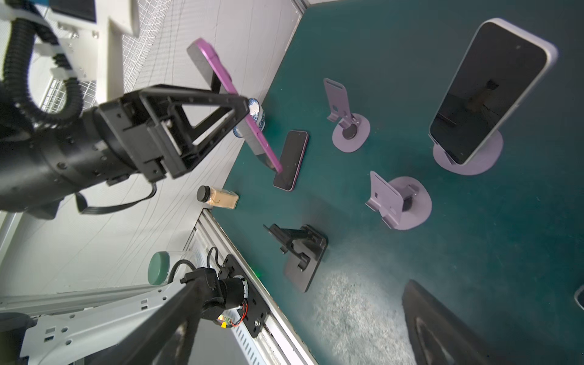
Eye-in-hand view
In image space, the end effector points at the silver phone at pixel (508, 60) after moving up.
The lateral move that lines the hand up with the lavender phone stand at pixel (343, 142) is ten centimetres to the right.
The distance separating the lilac round-based phone stand at pixel (485, 157) from the fingertips is thirty-six centimetres.
